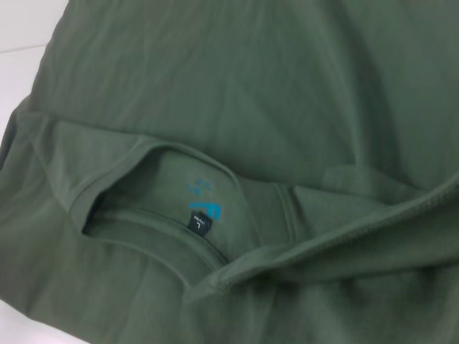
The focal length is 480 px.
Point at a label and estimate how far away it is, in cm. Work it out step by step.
Pixel: (200, 223)
Endpoints: (193, 232), (205, 213)
Span in pixels = √((205 − 193)² + (232 − 213)²) = 22 px
True span ≈ 1.5 cm
Depth = focal length × true span / span in pixels = 480 × 1.5 / 22 = 32.7 cm
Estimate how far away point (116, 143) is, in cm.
41.5
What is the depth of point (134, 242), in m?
0.358
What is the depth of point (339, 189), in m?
0.293
